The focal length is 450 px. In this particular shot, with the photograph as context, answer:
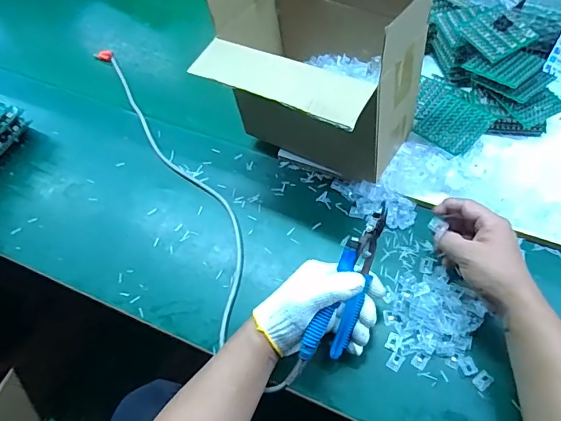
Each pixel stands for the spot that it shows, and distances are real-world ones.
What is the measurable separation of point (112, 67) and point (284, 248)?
0.513 metres

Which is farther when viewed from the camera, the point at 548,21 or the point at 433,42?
the point at 433,42

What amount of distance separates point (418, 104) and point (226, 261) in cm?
36.4

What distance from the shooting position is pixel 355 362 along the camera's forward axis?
520 millimetres

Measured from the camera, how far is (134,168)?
0.733 m

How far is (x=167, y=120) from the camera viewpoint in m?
0.796

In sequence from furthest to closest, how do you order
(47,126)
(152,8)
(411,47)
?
1. (152,8)
2. (47,126)
3. (411,47)

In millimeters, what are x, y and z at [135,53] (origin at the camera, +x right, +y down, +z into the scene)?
(-269, -293, 907)

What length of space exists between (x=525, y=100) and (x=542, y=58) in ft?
0.343

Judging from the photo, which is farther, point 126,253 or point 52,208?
point 52,208

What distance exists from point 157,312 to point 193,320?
0.152ft

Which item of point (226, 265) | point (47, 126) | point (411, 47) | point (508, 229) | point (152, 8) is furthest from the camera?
point (152, 8)

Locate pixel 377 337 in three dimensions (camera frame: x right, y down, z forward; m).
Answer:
(0.118, 0.154, 0.530)

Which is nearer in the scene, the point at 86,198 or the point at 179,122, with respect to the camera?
the point at 86,198

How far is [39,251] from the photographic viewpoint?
67.9cm

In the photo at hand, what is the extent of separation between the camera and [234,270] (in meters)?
0.611

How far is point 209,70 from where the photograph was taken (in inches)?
22.09

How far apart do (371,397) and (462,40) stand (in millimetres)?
519

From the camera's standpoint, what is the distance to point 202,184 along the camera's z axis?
693 mm

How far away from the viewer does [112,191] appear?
71.8 centimetres

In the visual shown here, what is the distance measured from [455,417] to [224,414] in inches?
9.79

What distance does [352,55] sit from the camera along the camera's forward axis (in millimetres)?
644

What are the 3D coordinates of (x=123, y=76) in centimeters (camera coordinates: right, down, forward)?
(-27.7, -23.7, 86.2)
